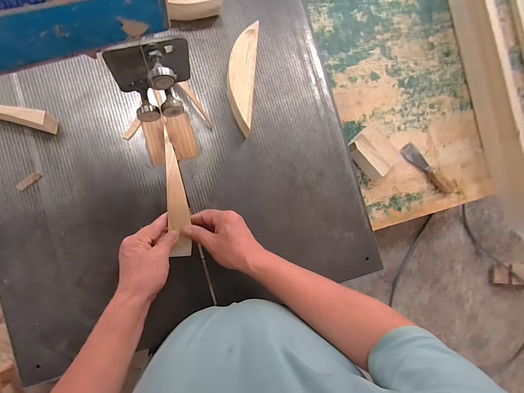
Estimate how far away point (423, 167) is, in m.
0.693
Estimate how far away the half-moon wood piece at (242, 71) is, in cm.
52.7
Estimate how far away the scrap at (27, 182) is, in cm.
48.1
